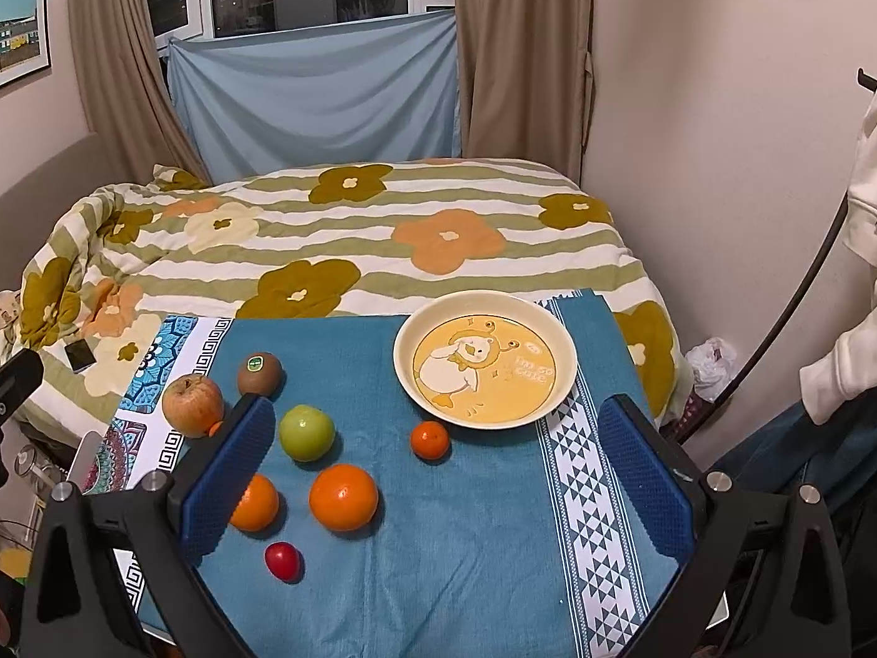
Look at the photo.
Measure the width of the small mandarin from the image. Answer: 38 mm.
Is the blue towel-covered desk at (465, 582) nearer to the camera than the duck cartoon, or the other way round? Answer: The blue towel-covered desk.
How far back from the lens is the small mandarin? Answer: 335 mm.
